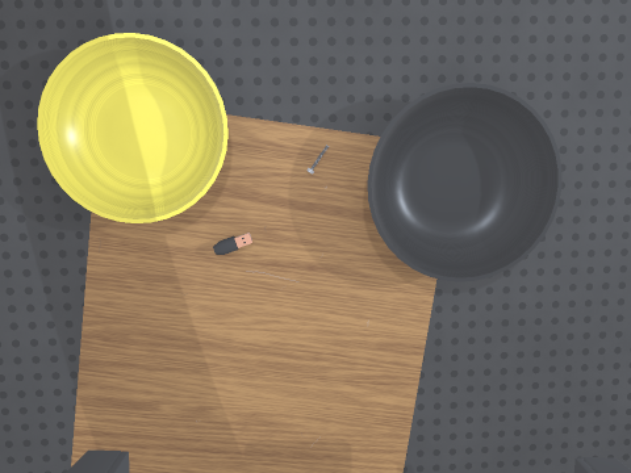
Estimate how far from the lens the spot at column 544, row 180 is. A rough figure will do. Reply in plain English.
=> The camera sees the spot at column 544, row 180 at a depth of 16 inches.
Find the depth of the plug seen at column 232, row 243. A rough figure will do. Reply in plain English.
=> From the lens, the plug seen at column 232, row 243 is about 16 inches away.
Give me the depth of the bowl seen at column 132, row 128. A rough figure will do. Reply in plain English.
=> The z-distance from the camera to the bowl seen at column 132, row 128 is 15 inches.
Taking depth into account, what's the distance between the bowl seen at column 132, row 128 and the spot at column 605, row 13? A rough figure will do. Reply in plain English.
=> The distance from the bowl seen at column 132, row 128 to the spot at column 605, row 13 is 15 inches.
Tell me how far into the scene the bolt seen at column 317, row 160 sits, measured from the camera. A rough figure will do. Reply in plain English.
=> Seen from the camera, the bolt seen at column 317, row 160 lies at a depth of 16 inches.
